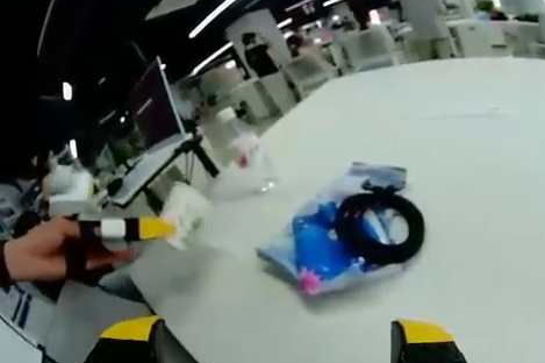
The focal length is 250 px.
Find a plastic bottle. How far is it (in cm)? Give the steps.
Location: (251, 158)
Opposite edges: (224, 108), (268, 189)
Apparent size = sqrt((268 - 224)^2 + (189 - 108)^2) = 92 px
True size ≈ 18.0 cm
Depth = focal length * true size / apparent size = 250 * 18.0 / 92 = 48.9 cm
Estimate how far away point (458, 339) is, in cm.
14.2
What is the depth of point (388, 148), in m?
0.41
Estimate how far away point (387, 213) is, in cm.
28.7
